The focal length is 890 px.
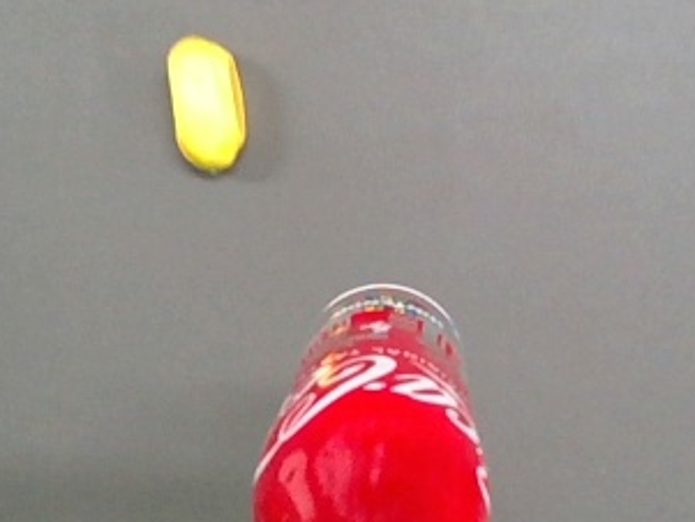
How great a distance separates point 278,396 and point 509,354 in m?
0.17

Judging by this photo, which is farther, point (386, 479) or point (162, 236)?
point (162, 236)

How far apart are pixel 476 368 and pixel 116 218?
0.892 ft

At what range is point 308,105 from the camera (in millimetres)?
611

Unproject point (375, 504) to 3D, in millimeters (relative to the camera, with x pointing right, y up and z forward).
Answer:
(5, -41, 147)

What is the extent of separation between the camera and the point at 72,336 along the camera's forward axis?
63.9 cm

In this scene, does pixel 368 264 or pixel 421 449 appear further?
pixel 368 264

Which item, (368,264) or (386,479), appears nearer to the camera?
(386,479)

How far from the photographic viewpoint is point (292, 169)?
61.7 cm

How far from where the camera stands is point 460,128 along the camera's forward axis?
0.61 meters

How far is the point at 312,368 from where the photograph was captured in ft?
0.68

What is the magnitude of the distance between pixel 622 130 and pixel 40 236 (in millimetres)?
408

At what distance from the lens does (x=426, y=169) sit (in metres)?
0.61

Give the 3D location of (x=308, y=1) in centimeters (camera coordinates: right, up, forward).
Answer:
(-2.5, 17.2, 60.3)

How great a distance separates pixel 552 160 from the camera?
608mm

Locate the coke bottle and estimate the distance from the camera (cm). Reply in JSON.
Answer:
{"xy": [368, 493], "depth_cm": 14.9}

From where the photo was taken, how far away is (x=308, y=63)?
23.95 inches

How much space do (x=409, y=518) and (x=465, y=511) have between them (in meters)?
0.02
